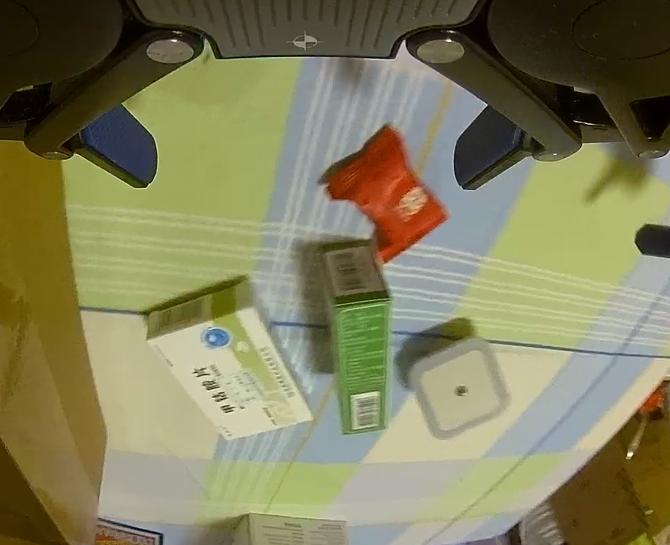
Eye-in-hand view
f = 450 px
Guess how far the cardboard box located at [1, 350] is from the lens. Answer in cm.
The z-distance from the camera to the cardboard box located at [1, 350] is 14.0 cm.

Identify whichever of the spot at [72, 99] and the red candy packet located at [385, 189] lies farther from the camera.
When the spot at [72, 99] and the red candy packet located at [385, 189] are compared by camera distance, the farther is the red candy packet located at [385, 189].

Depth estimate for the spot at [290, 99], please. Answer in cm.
The camera sees the spot at [290, 99] at a depth of 21.3 cm.

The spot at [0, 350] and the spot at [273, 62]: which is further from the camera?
Between the spot at [0, 350] and the spot at [273, 62], the one lying at greater depth is the spot at [273, 62].

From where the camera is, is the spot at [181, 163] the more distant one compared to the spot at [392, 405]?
no

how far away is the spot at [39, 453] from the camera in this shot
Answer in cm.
The depth of the spot at [39, 453] is 17.4 cm.

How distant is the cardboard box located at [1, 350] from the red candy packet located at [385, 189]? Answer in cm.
The real-world distance between the red candy packet located at [385, 189] and the cardboard box located at [1, 350] is approximately 19.0 cm.

